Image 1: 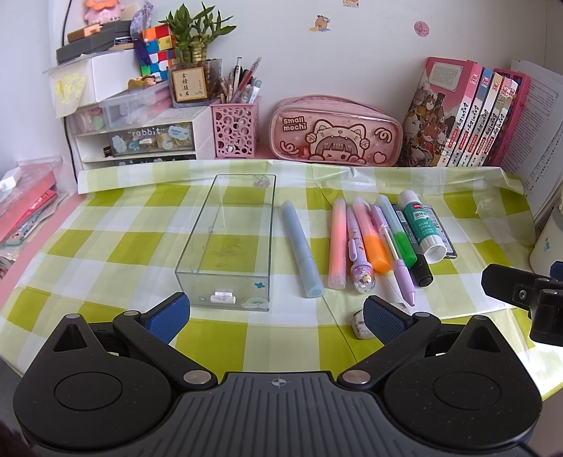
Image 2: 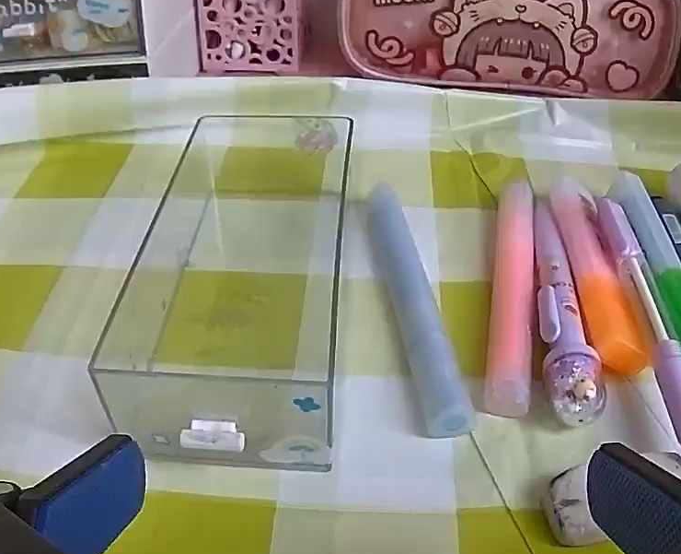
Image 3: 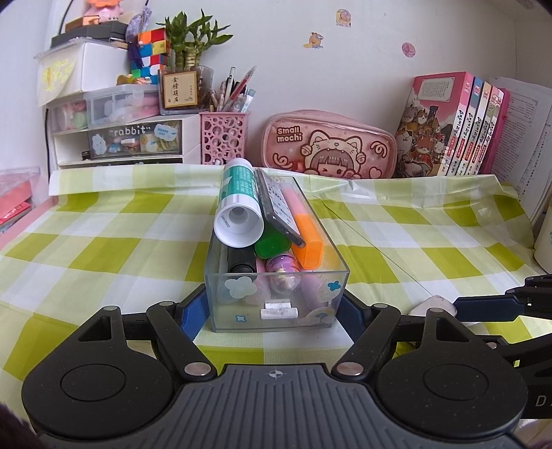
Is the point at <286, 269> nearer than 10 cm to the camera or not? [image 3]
nope
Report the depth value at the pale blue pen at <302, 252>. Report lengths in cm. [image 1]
I'd say 26.5 cm.
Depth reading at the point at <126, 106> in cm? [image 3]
It's about 26.3 cm away.
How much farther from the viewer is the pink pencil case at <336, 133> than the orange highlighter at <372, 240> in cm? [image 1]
13.6 cm farther.
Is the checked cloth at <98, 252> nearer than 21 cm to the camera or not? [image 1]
nope
